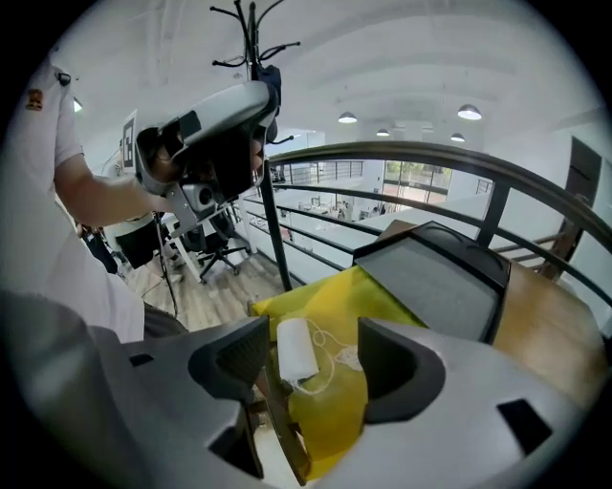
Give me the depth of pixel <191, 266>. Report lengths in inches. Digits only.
50
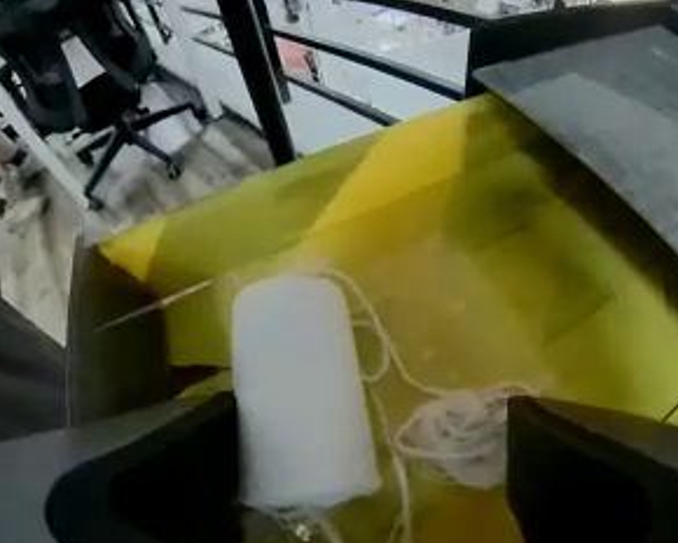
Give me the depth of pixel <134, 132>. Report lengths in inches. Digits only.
54
